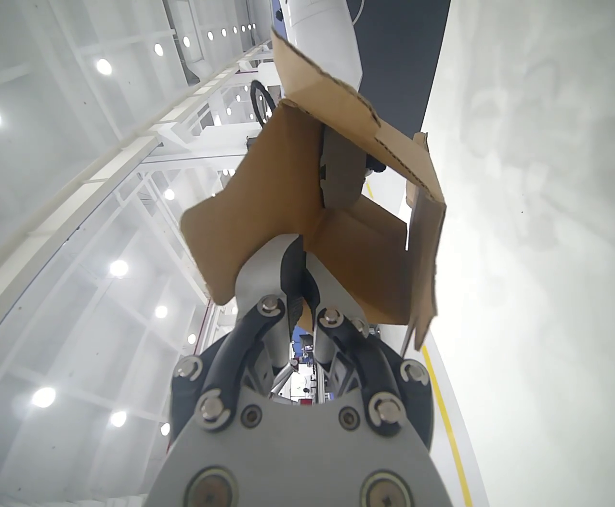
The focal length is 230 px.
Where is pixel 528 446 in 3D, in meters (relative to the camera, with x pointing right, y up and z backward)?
(0.289, -0.250, -0.266)

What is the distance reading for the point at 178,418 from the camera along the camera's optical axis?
0.061 m

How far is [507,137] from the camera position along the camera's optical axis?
29.8 centimetres

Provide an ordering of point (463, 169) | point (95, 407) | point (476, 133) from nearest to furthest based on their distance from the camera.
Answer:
1. point (476, 133)
2. point (463, 169)
3. point (95, 407)

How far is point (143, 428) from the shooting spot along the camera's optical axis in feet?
15.514

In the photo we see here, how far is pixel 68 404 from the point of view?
346.0 centimetres

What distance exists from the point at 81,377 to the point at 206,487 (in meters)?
5.921

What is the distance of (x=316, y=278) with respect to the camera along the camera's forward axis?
11.1cm

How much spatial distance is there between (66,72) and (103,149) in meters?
1.388

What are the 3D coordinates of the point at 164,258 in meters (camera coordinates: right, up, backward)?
(-3.487, -0.129, -5.434)

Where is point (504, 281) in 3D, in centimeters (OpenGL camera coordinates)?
(28.0, -4.0, -32.2)

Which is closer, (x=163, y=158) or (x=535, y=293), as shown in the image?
(x=535, y=293)

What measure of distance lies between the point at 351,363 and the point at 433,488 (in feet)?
0.115

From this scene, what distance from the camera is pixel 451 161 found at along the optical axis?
428 mm

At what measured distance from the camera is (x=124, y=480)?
4.133 metres

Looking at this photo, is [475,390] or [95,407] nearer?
[475,390]

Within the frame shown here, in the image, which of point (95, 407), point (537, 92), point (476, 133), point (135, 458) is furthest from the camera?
point (135, 458)

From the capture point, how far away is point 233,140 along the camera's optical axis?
17.914 ft

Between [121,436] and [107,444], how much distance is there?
0.293 meters

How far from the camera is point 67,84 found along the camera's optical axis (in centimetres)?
351.3

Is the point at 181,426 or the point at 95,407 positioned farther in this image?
the point at 95,407

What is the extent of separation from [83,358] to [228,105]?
7.209 metres

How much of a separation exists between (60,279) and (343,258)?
211.58 inches
